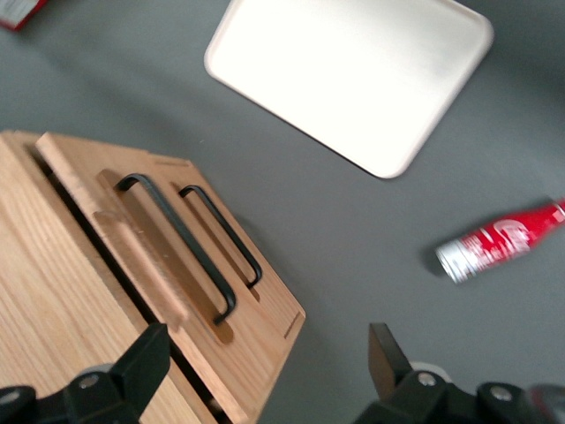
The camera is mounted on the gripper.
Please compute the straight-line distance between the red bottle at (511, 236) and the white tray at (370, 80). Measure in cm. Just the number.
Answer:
30.4
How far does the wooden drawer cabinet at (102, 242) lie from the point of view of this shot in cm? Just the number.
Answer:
28.7
